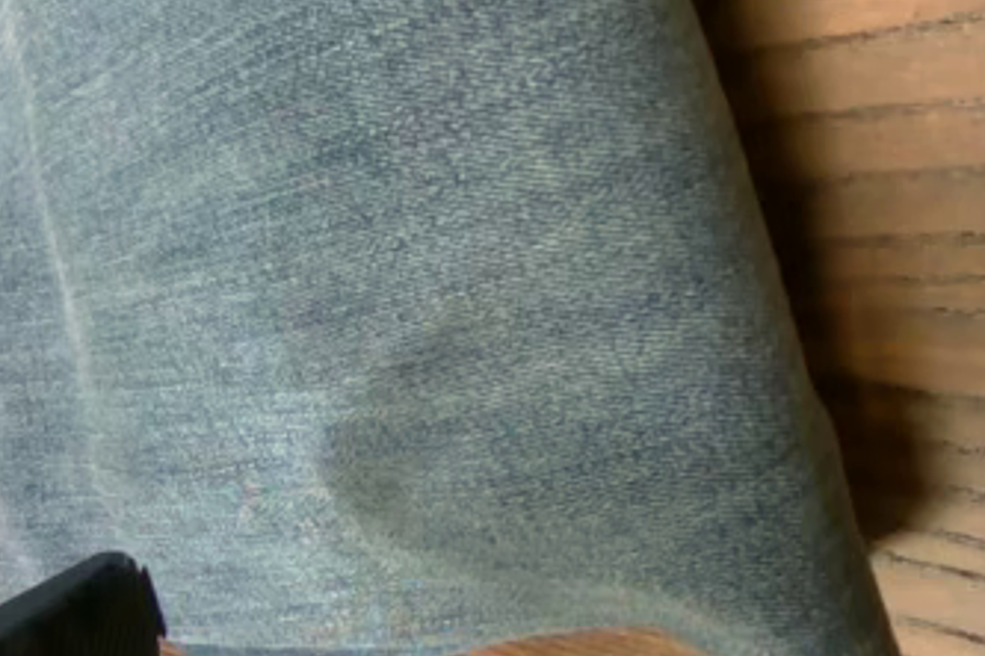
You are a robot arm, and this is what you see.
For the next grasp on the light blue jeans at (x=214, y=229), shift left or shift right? left
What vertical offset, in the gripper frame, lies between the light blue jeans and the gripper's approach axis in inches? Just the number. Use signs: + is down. -0.5
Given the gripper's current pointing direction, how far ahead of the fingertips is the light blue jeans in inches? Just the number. 2.7
